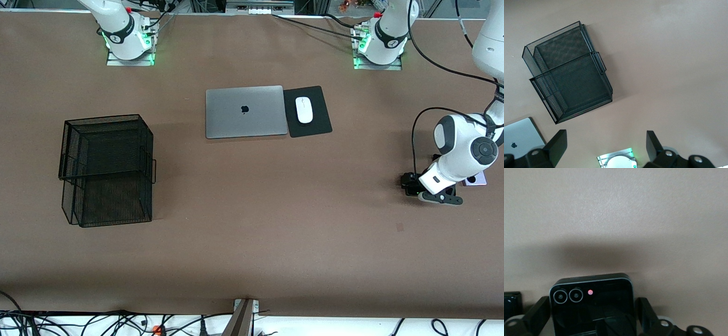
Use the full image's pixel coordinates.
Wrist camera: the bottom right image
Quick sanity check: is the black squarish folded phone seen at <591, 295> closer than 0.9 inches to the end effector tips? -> no
